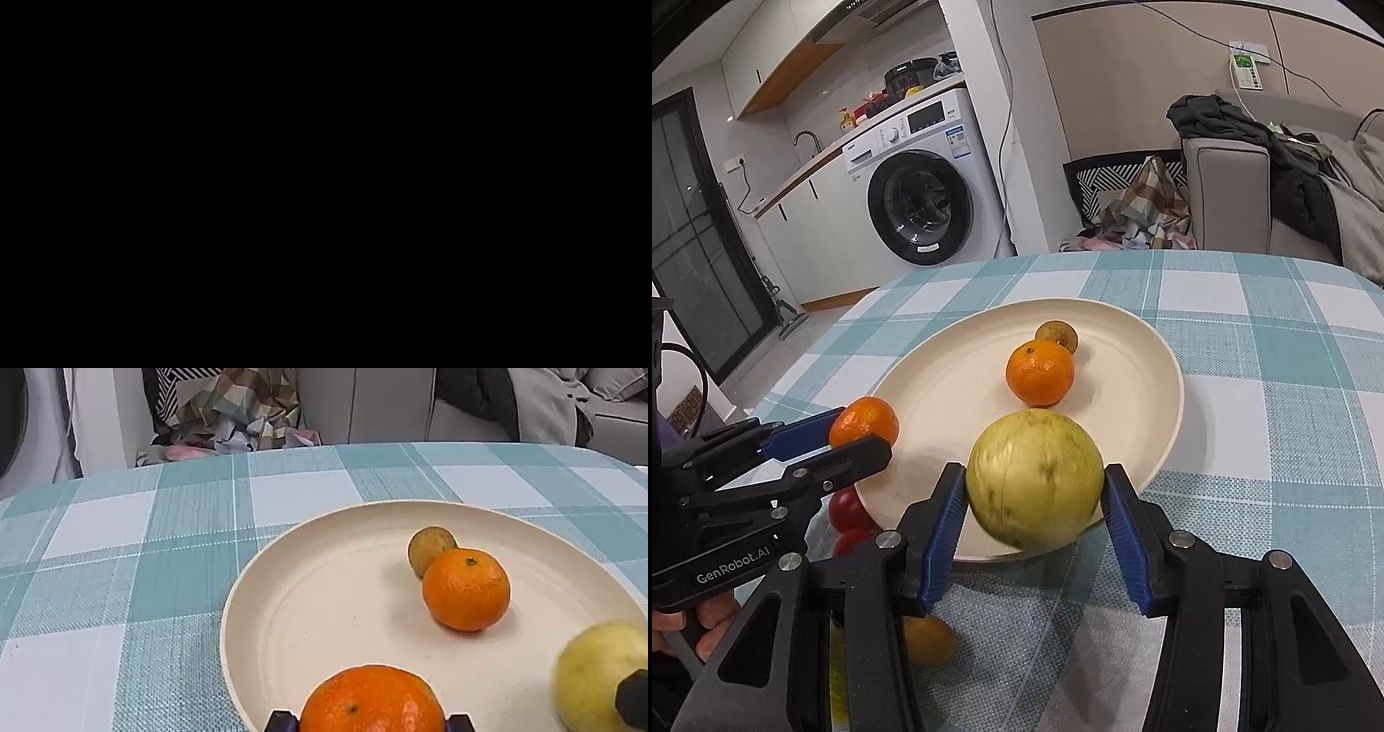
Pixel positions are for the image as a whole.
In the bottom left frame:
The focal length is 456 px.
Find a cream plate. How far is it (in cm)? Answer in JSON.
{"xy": [309, 617], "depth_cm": 21.0}
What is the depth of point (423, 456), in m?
0.381
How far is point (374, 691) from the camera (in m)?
0.118
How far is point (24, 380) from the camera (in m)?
0.660
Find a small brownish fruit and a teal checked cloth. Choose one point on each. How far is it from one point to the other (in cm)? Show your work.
Small brownish fruit: at (431, 547), depth ≈ 21.9 cm
Teal checked cloth: at (50, 625), depth ≈ 19.9 cm
Difference in the image plane ≈ 20.4 cm
Depth difference = 21.9 − 19.9 = 2.0 cm
Distance = √(difference in the image plane² + depth difference²) = √(20.4² + 2.0²) = 20.5 cm
